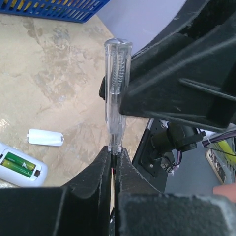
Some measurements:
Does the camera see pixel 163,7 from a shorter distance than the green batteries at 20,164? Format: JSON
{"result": false}
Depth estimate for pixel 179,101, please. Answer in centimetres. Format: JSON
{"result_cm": 10.6}
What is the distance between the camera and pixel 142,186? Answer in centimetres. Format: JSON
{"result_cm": 7.6}
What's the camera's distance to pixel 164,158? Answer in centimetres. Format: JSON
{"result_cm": 55.3}
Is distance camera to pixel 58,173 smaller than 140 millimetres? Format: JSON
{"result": false}
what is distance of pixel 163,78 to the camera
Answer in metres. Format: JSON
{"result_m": 0.095}
